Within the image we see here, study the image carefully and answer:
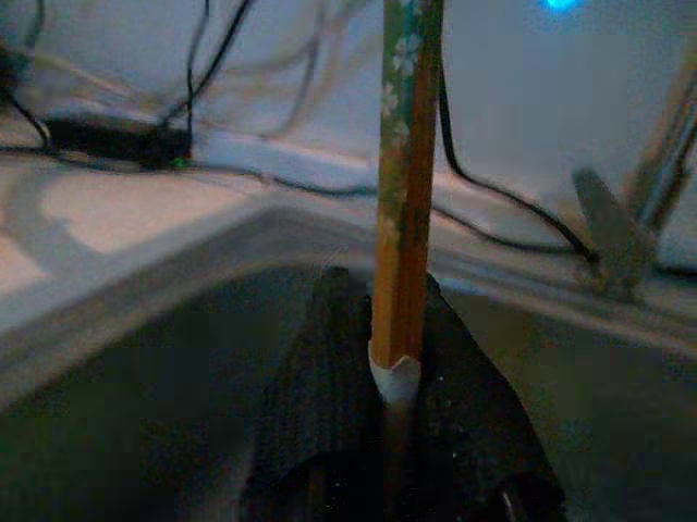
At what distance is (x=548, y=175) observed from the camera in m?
0.332

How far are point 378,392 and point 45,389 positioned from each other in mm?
182

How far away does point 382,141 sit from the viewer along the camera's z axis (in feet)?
0.204

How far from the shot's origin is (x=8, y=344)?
189 millimetres

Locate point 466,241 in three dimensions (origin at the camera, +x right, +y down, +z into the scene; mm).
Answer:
(95, -13, 347)

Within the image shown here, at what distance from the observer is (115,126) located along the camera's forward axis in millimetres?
427

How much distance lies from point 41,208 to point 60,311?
0.483 ft

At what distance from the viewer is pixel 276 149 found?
0.415m

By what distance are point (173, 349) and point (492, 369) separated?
0.714 feet

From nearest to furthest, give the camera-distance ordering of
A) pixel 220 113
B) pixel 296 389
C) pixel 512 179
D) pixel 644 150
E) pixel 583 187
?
1. pixel 296 389
2. pixel 583 187
3. pixel 644 150
4. pixel 512 179
5. pixel 220 113

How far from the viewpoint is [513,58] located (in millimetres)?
313

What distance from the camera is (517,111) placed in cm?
32.4

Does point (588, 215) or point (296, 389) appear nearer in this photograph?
point (296, 389)

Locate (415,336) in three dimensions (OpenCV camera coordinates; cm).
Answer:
(1.0, 1.2, 6.4)

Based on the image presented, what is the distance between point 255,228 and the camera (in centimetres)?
32.8

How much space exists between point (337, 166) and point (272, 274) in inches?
5.73

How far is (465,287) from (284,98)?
0.238 m

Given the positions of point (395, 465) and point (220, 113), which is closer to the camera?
point (395, 465)

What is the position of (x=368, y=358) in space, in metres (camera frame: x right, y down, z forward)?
(0.003, 0.015, 0.066)

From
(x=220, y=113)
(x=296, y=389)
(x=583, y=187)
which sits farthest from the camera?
(x=220, y=113)

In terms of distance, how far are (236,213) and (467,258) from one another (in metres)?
0.185

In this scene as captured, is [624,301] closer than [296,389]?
No

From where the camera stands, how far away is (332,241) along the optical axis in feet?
1.076
